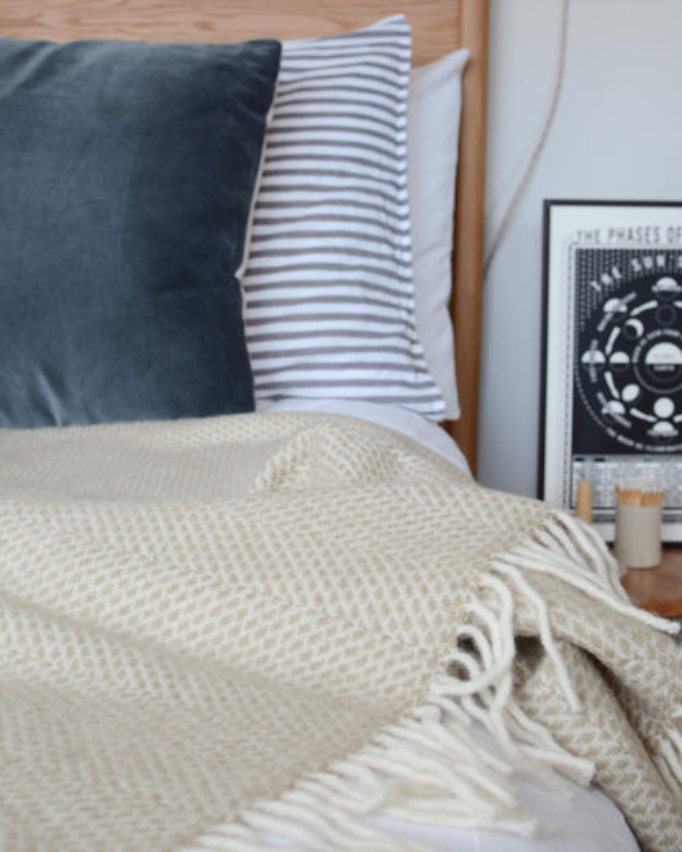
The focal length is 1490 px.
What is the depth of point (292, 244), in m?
1.829
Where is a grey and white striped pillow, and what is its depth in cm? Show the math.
Location: (338, 231)
Endpoints: (335, 395), (345, 35)
Span in the image = √((345 - 335)² + (395 - 35)²) = 360 px
Real span ≈ 44.8 cm
Distance from the camera = focal length × real span / span in the image = 1490 × 44.8 / 360 = 185.4 cm
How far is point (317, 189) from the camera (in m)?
1.848
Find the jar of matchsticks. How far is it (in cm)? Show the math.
Location: (638, 525)
Endpoints: (638, 567), (640, 484)
Span in the image = √((640 - 638)² + (567 - 484)²) = 83 px
Real span ≈ 10.3 cm
Distance from the camera = focal length × real span / span in the image = 1490 × 10.3 / 83 = 184.9 cm
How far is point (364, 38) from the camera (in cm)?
198.5
